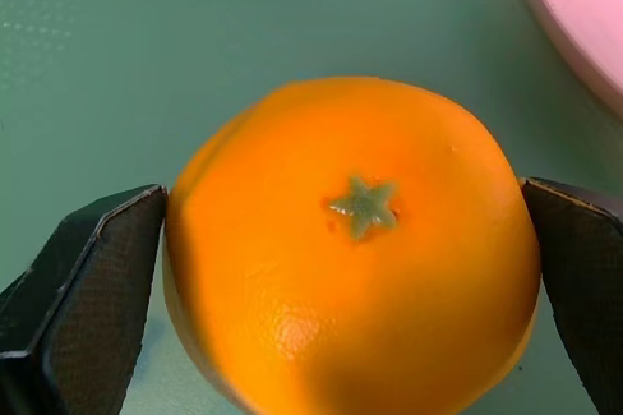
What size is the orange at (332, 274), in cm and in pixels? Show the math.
Physical span ≈ 6.4 cm
Edges: (199, 366), (505, 157)
Span in pixels = √((505 - 199)² + (366 - 157)²) = 371 px
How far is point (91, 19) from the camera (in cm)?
15.7
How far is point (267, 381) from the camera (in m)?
0.076
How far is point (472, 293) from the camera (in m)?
0.078
